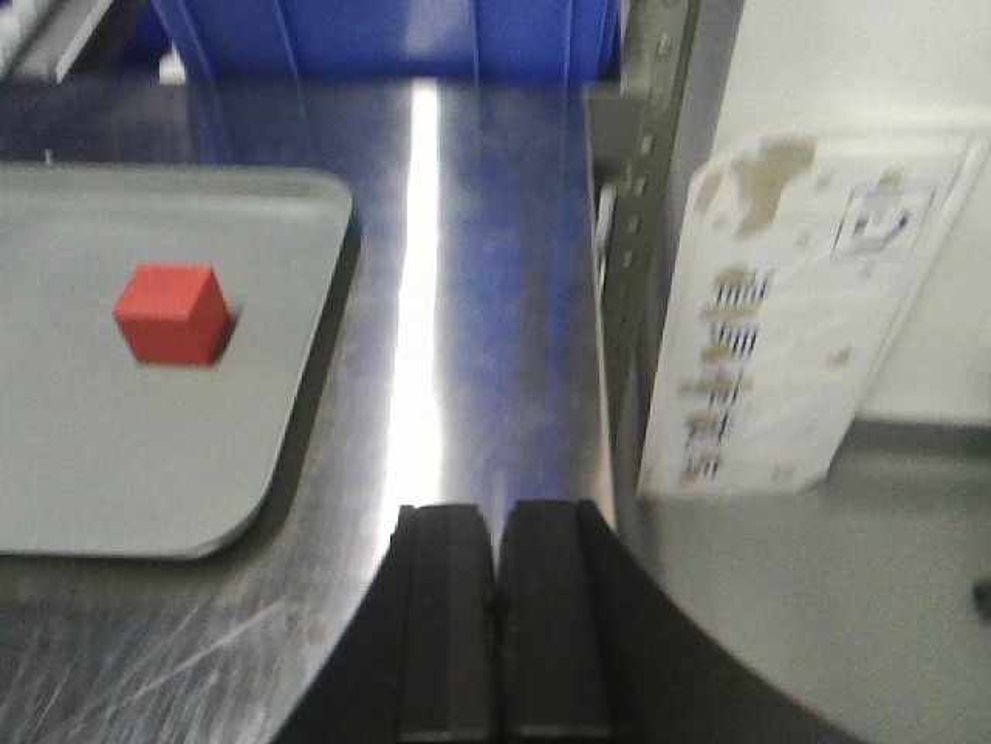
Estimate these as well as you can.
- How far is it, along the gripper's heading, from the fingertips to the red block @ [171, 310]?
[A] 45 cm
[B] 11 cm
[C] 91 cm
[D] 22 cm
- D
- what sideways move puts the gripper in line with the red block @ [171, 310]?
[A] left 14 cm
[B] right 14 cm
- A
